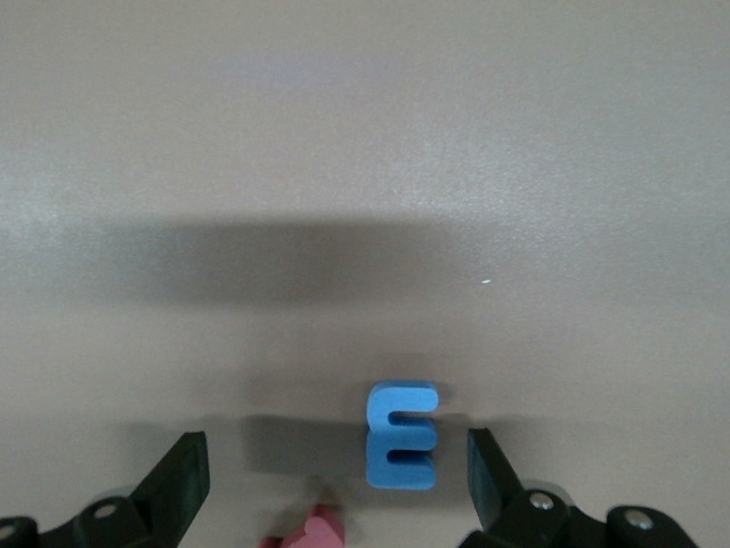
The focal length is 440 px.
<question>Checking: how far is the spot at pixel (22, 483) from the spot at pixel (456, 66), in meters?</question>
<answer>about 0.212 m</answer>
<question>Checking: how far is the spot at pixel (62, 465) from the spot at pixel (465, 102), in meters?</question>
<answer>about 0.192 m</answer>
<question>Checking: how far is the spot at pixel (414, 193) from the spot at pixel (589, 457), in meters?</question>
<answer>about 0.110 m</answer>
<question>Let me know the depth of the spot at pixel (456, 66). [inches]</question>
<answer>about 5.6 in</answer>
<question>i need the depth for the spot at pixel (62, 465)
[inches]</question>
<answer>about 6.3 in</answer>
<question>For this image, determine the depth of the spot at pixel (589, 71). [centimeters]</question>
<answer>about 14.0 cm</answer>
